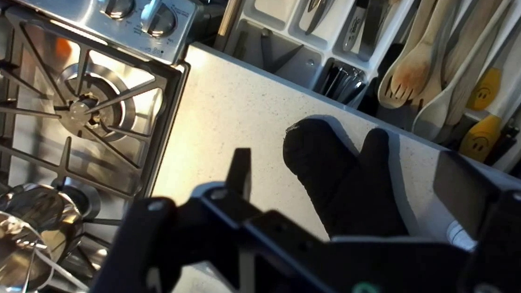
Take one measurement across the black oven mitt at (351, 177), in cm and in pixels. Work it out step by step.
Physical size ≈ 14.5 cm
Edges: (304, 187), (388, 170)
Size in pixels = √((388 − 304)² + (187 − 170)²) = 86 px
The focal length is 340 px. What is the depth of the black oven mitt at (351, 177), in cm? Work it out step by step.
Distance = focal length × physical size / size in pixels = 340 × 14.5 / 86 = 57.3 cm
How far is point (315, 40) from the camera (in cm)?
67.3
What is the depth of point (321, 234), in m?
0.68
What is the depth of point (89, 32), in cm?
53.7
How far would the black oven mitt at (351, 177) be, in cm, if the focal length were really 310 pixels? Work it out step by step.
Distance = focal length × physical size / size in pixels = 310 × 14.5 / 86 = 52.3 cm
